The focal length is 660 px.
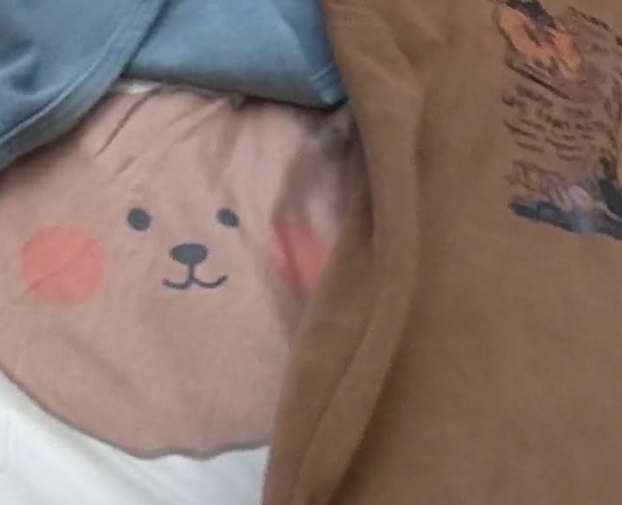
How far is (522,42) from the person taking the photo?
1.456 feet

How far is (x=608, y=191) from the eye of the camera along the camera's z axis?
39.9 cm

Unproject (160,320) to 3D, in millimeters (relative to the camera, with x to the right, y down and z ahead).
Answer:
(-62, 27, 267)

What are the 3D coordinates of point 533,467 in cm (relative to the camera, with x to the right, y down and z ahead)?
(10.0, 9.0, 26.6)

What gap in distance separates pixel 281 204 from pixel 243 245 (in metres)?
0.031

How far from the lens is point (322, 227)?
0.315 metres

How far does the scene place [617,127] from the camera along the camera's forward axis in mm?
442

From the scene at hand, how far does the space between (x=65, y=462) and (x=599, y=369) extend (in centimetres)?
25.9

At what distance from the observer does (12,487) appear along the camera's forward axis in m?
0.215

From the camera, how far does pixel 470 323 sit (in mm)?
300

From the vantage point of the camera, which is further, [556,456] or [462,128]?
[462,128]

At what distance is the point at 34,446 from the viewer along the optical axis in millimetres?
226

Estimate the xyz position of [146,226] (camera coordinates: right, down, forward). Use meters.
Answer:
(-0.072, -0.013, 0.285)

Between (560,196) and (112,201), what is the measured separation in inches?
10.03

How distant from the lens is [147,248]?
28.0 centimetres

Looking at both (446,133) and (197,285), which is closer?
(197,285)

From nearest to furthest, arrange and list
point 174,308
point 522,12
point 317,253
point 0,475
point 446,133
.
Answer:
point 0,475, point 174,308, point 317,253, point 446,133, point 522,12

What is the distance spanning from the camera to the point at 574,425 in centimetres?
28.7

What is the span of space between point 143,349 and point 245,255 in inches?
2.53

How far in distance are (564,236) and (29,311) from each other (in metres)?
0.285

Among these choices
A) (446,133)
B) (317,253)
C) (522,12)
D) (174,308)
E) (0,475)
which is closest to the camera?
(0,475)

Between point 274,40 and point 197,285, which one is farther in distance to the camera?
point 274,40

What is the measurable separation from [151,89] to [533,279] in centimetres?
21.7
